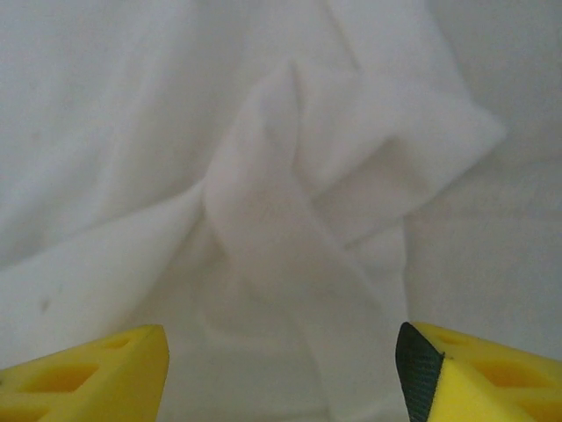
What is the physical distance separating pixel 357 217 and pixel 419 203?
0.80 inches

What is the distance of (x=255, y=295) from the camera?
0.121 meters

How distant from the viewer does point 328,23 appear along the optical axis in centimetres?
10.9

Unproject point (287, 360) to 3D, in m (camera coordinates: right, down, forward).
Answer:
(0.004, 0.053, 0.122)

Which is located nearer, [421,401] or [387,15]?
[421,401]

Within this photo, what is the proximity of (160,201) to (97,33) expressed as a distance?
60mm

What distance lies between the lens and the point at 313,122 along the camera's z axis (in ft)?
0.369

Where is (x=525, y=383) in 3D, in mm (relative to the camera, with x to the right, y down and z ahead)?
(48, 33, 66)

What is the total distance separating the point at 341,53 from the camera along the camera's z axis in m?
0.109

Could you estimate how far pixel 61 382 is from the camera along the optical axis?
72 millimetres

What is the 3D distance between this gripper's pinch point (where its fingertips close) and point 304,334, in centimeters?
3.0

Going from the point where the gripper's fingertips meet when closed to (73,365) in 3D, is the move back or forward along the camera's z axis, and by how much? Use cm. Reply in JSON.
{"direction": "back", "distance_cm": 2.1}

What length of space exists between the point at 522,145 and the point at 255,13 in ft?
0.310

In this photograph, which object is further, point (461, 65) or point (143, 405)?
point (461, 65)

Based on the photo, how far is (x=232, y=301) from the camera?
121mm

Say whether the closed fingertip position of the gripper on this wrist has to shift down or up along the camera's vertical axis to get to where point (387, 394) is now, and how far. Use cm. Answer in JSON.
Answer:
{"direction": "down", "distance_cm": 2.9}

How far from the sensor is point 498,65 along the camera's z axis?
10.6 cm

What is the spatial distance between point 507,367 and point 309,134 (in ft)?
0.263

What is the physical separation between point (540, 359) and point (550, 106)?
3.09 inches

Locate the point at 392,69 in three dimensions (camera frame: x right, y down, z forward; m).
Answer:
(0.036, -0.045, 0.109)

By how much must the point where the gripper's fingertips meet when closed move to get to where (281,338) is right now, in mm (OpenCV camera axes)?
(0, 10, 29)

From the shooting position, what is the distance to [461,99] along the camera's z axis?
10.8cm

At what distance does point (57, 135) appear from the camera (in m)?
0.120

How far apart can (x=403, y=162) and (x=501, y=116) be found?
0.033 meters

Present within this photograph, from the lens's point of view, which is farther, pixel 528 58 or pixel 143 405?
pixel 528 58
